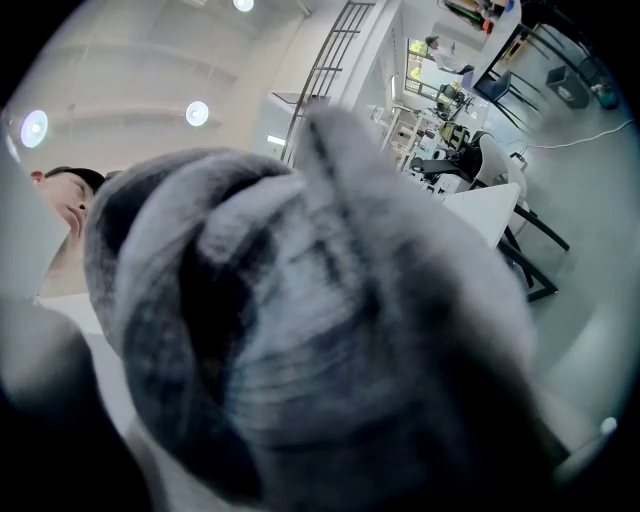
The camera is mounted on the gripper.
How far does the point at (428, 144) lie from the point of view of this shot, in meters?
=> 2.24 m from the camera.
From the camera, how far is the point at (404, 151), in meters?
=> It's 2.37 m away.
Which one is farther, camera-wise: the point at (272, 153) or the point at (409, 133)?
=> The point at (272, 153) is further away.
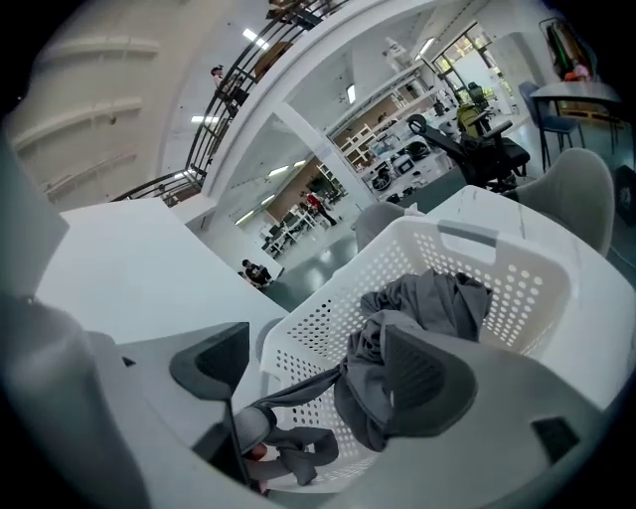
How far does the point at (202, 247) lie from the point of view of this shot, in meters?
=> 1.18 m from the camera.
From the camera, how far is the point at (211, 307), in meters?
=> It's 0.97 m away.
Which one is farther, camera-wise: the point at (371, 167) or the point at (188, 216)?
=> The point at (188, 216) is further away.
